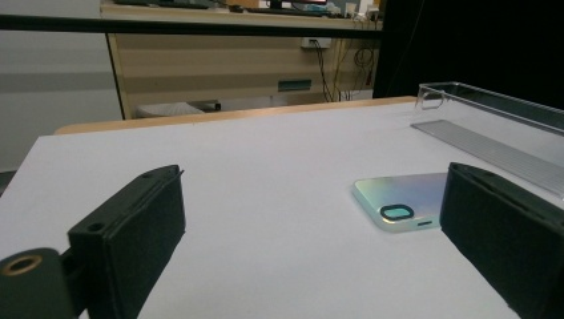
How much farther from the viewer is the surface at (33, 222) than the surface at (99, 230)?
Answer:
18.1 cm
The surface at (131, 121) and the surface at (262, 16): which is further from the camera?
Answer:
the surface at (262, 16)
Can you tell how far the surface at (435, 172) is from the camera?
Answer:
36.6 cm
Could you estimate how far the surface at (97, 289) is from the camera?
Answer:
6.0 cm
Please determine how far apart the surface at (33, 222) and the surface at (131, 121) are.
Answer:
27.7 cm
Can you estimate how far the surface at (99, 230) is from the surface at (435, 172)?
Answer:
38.4 cm
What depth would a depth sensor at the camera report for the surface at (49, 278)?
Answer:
5.2 cm
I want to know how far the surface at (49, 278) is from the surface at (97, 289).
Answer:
1.1 cm
